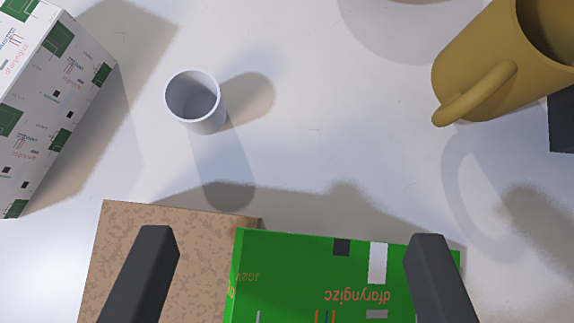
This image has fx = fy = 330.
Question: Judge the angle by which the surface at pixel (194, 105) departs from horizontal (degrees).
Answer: roughly 0°

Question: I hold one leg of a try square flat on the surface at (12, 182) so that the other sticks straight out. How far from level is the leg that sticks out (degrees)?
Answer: roughly 0°

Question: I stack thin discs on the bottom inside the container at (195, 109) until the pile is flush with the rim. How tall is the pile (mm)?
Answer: roughly 34 millimetres

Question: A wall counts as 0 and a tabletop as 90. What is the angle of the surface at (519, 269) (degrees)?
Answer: roughly 90°

